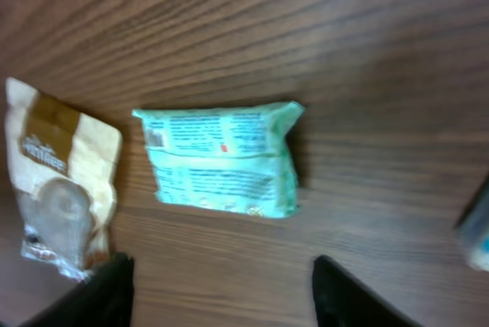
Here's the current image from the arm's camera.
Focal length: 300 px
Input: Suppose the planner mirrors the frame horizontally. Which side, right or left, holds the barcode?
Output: right
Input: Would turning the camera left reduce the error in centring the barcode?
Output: yes
